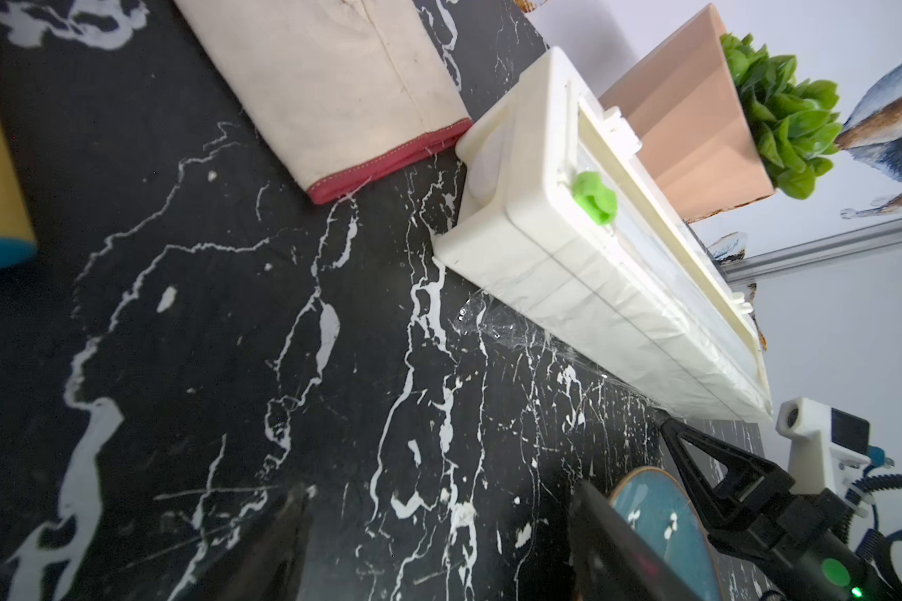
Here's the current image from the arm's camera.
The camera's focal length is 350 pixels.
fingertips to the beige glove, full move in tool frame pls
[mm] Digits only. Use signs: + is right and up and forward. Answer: [-51, 106, 131]
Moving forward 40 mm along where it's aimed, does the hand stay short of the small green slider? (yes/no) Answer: yes
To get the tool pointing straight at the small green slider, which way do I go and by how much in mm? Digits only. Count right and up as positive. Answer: [60, 62]
